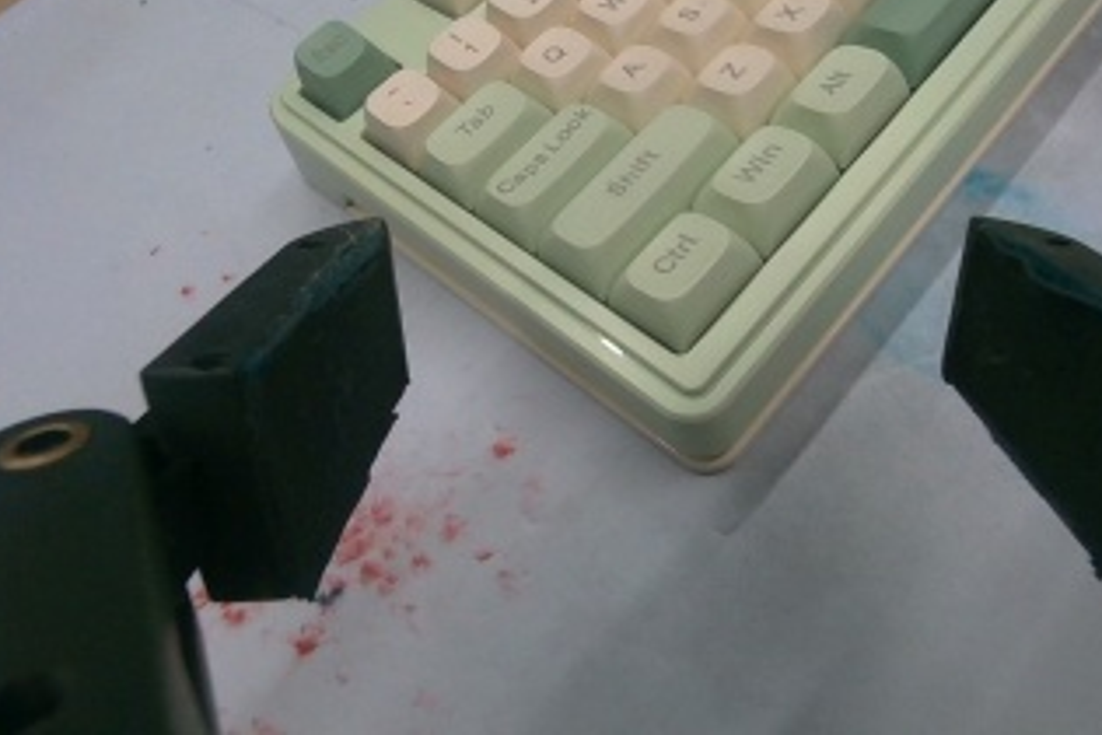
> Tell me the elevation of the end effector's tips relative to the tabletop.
45 mm
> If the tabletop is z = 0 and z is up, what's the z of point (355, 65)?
36 mm
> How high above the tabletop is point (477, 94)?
32 mm
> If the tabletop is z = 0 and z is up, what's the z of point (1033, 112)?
0 mm
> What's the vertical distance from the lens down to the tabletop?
132 mm
